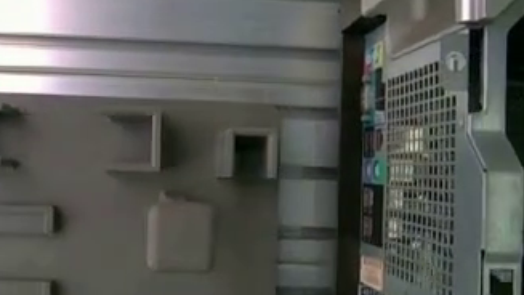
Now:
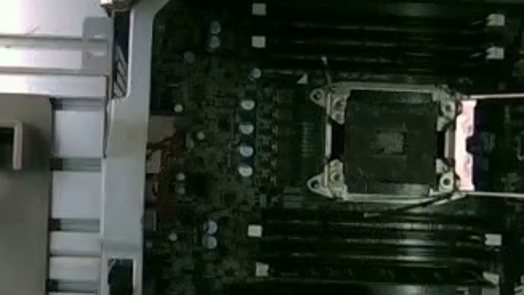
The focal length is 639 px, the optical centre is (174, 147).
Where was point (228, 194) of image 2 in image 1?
hidden
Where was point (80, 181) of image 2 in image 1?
[305, 189]
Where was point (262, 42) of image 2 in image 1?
hidden
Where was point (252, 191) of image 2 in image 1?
hidden
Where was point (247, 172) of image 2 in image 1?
hidden
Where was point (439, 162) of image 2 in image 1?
out of view
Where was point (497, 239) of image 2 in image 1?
out of view
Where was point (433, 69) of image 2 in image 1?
out of view
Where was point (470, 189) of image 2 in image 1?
out of view
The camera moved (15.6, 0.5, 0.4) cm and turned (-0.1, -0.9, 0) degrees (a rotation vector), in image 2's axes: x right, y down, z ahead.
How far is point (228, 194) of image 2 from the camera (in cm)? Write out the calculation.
In image 1: hidden, so can't triangulate
Depth by eye ~ 39.8 cm
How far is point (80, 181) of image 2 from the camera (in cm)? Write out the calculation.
In image 1: (305, 189)
Lens distortion: small
Corrected for the turn = (305, 189) rotated by (0.1, 0.9, 0) degrees = (315, 188)
Parallax in x = 315 - 80 = 235 px
Pixels from centre = 315 - 174 = 141 px
Depth = (focal length * move right - pixels from centre * move ahead) / parallax = (639 * 15.6 - 141 * 0.4) / 235 = (9968.4 - 56.4) / 235 = 9912 / 235 = 42.2 cm
